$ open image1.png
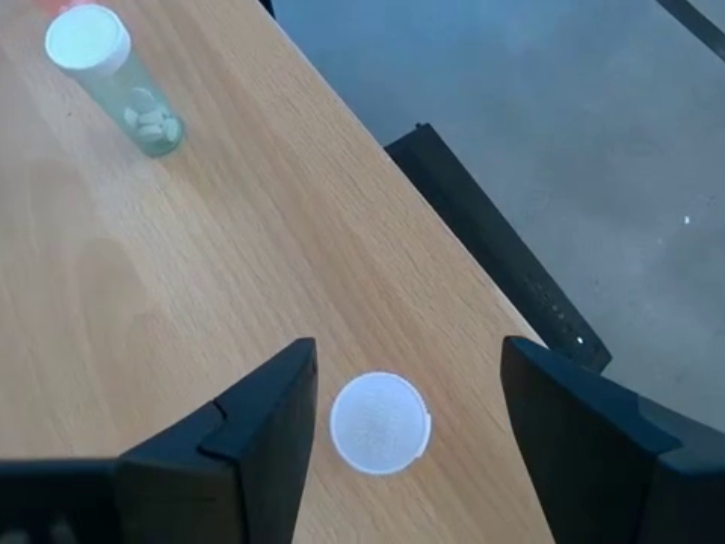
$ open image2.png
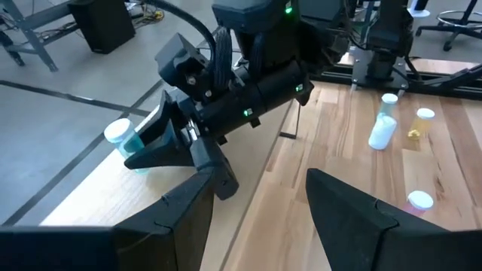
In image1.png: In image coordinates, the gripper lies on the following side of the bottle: right.
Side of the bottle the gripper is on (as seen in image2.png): right
